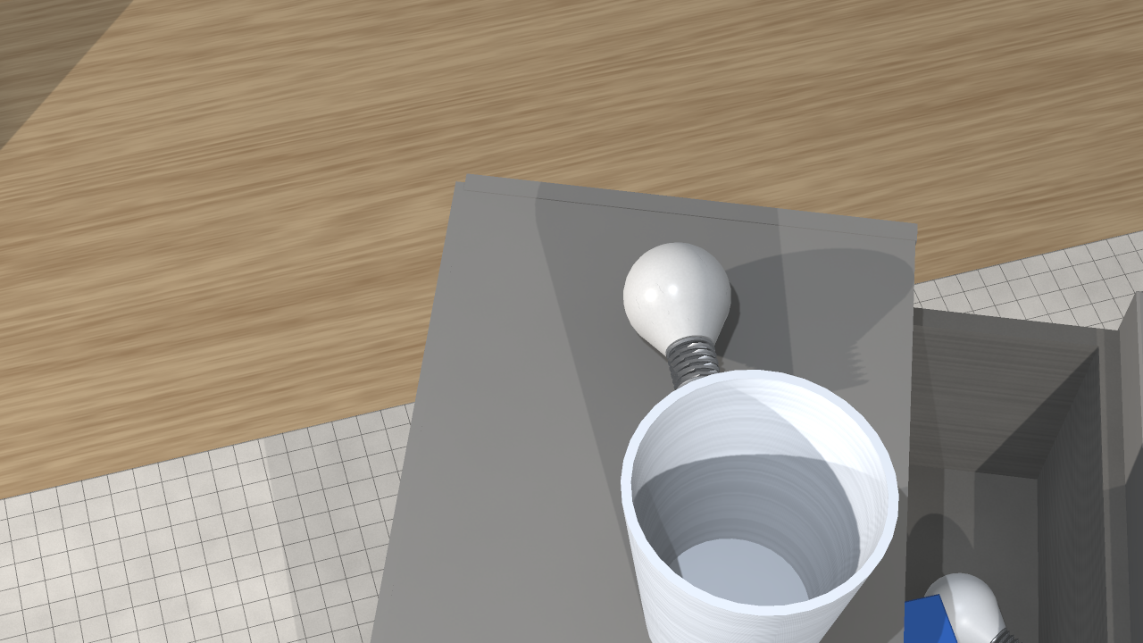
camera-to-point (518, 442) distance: 0.692 metres.
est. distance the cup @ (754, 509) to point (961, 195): 1.757 metres.
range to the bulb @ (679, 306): 0.685 metres.
